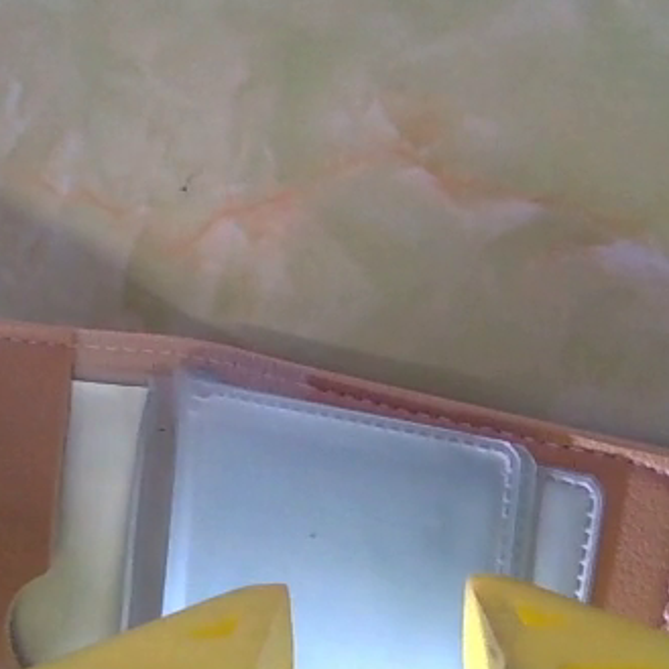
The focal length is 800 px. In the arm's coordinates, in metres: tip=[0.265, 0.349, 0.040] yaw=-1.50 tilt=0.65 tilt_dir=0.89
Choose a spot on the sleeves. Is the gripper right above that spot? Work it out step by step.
Sleeves: pixel (356, 519)
Where the gripper would land: (436, 571)
Gap right in the picture: about -0.011 m
Gap up in the picture: about 0.006 m
Picture right, in the arm's axes = (cos(yaw), sin(yaw)) = (cos(-1.50), sin(-1.50)) = (0.071, -0.997)
Picture up, in the arm's axes = (-sin(yaw), cos(yaw)) = (0.997, 0.071)
Move = gap right * picture right + gap up * picture up = -0.011 * (0.071, -0.997) + 0.006 * (0.997, 0.071) = (0.005, 0.011) m
New position = tip + move = (0.265, 0.349) + (0.005, 0.011) = (0.270, 0.360) m
Distance to move = sqrt(0.005^2 + 0.011^2) = 0.012 m
Lined up (within 0.02 m)? 0.012 < 0.02, so yes
